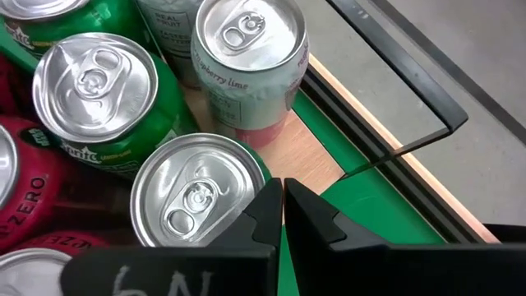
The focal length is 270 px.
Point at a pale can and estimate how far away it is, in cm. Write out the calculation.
Pixel: (246, 49)
Endpoints: (197, 74), (304, 74)
Size in pixels = 304 - 197 = 107 px
Actual size ≈ 5.5 cm
Distance from the camera = focal length * actual size / size in pixels = 270 * 5.5 / 107 = 13.9 cm
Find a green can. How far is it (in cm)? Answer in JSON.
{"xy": [193, 197], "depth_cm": 10.7}
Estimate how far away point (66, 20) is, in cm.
12.8
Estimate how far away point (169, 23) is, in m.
0.16
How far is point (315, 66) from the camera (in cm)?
30.6
